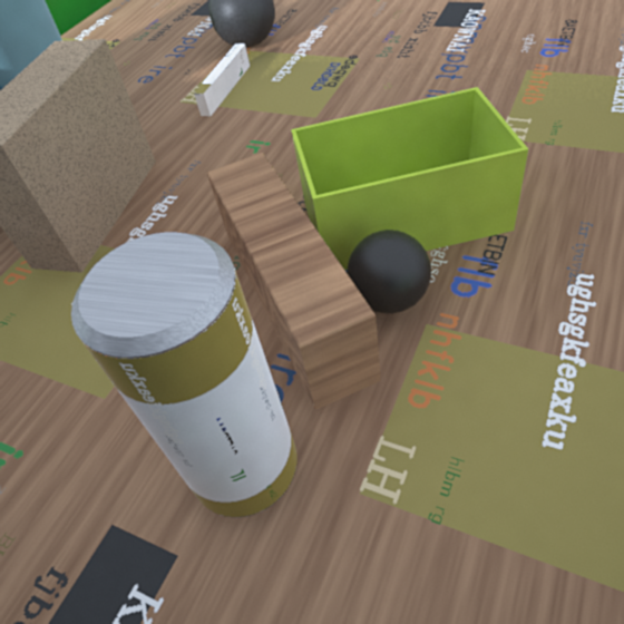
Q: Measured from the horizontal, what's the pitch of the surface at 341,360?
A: About 90°.
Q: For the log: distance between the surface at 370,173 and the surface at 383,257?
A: About 121 mm.
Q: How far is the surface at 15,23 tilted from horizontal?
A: About 89°.
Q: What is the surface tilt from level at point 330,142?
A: About 90°.
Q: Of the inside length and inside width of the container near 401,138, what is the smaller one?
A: About 70 mm.
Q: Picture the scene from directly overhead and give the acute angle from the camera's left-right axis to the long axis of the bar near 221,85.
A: About 71°.
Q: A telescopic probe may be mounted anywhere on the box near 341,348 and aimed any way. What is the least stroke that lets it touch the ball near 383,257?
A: About 8 mm.
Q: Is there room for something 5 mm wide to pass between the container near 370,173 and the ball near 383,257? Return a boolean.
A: True
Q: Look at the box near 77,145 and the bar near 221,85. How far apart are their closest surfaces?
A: About 73 mm.
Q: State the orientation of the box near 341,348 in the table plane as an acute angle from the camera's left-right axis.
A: About 67°.
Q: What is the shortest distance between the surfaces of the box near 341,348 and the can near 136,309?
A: About 19 mm.
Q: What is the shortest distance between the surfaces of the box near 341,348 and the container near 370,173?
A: About 7 mm.
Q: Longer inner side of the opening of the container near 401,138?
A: About 119 mm.
